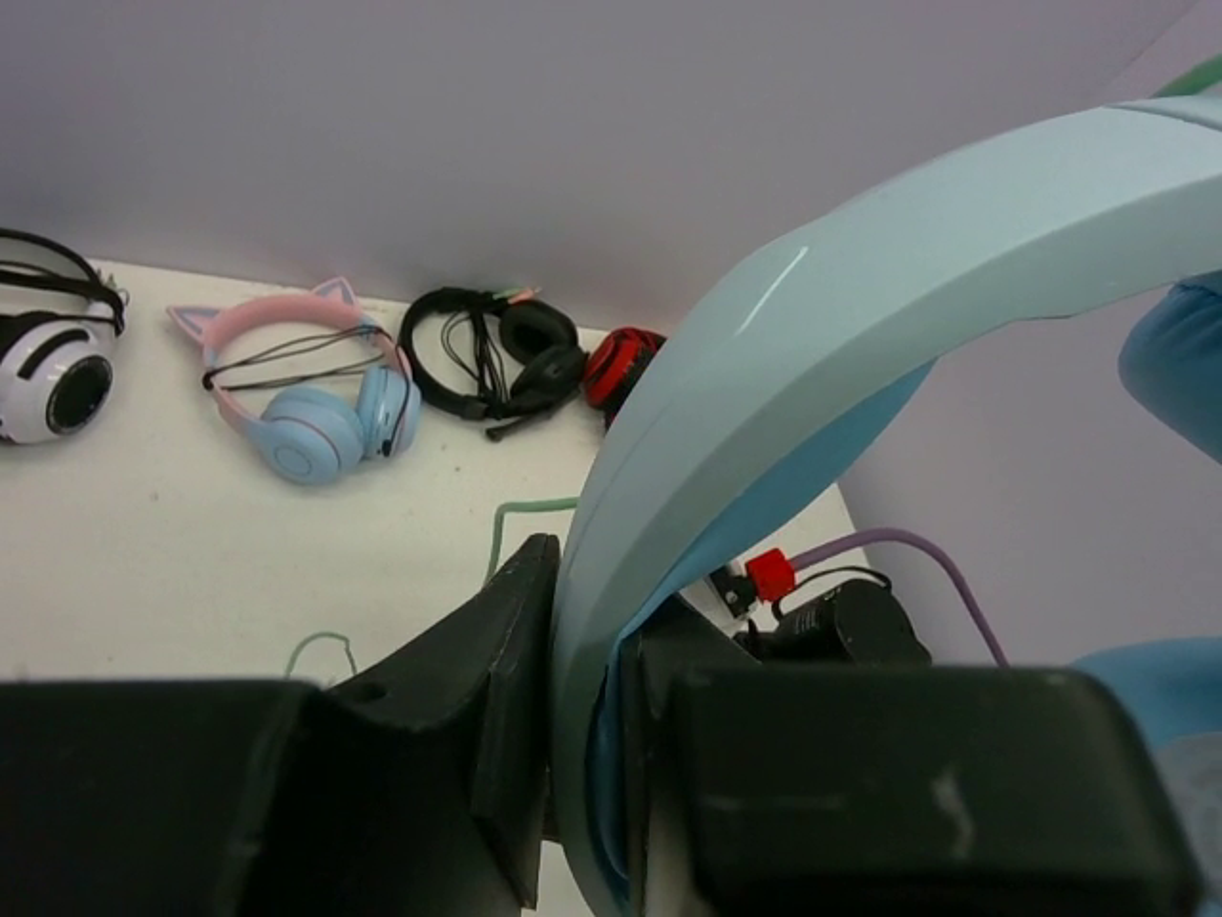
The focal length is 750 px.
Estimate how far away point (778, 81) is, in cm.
67.4
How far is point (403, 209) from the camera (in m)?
0.705
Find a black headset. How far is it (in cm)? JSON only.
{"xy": [537, 333], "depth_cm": 81.9}
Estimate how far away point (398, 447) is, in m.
0.665
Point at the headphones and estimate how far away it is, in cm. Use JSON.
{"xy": [58, 373], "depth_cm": 52.1}
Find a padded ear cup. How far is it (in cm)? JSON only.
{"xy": [312, 440], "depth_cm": 60.5}
